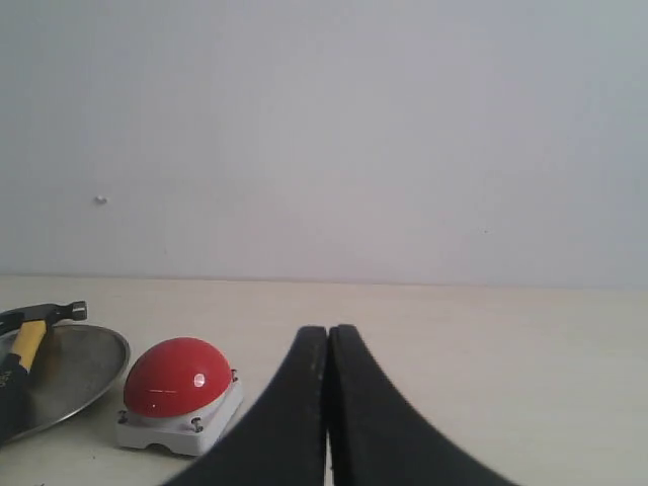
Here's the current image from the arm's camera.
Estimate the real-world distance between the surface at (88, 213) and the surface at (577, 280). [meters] The Euclidean distance from the surface at (88, 213) to the surface at (577, 280) measures 0.702 meters.
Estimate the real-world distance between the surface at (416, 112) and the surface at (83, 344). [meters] The Euclidean distance from the surface at (416, 112) to the surface at (83, 344) measures 0.482 meters.
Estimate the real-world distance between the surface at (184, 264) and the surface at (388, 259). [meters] The Euclidean distance from the surface at (184, 264) to the surface at (388, 259) measures 0.308 meters.
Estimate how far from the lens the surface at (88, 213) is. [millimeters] The surface at (88, 213) is at a depth of 757 millimeters.
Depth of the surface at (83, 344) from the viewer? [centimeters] From the viewpoint of this photo, the surface at (83, 344) is 58.7 centimeters away.
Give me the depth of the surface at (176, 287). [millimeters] The surface at (176, 287) sits 748 millimeters from the camera.
